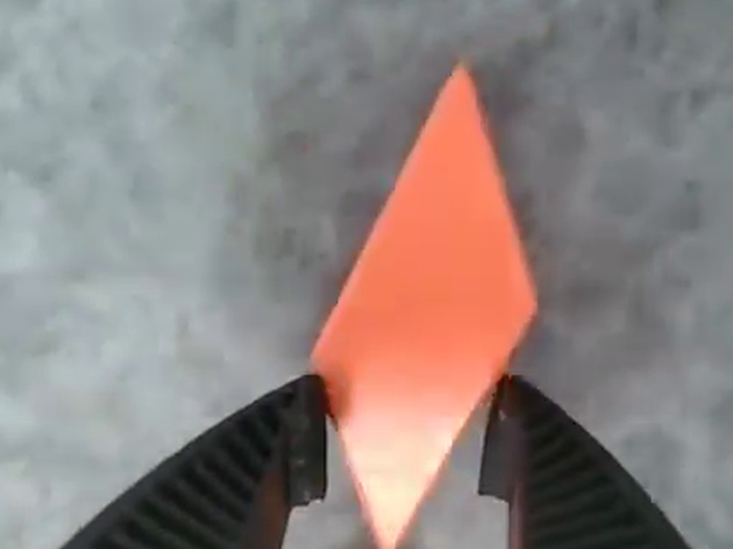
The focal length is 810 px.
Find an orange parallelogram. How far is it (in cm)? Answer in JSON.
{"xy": [431, 315], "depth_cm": 11.3}
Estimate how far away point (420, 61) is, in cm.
11.3
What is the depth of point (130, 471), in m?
0.14
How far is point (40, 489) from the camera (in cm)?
14.4
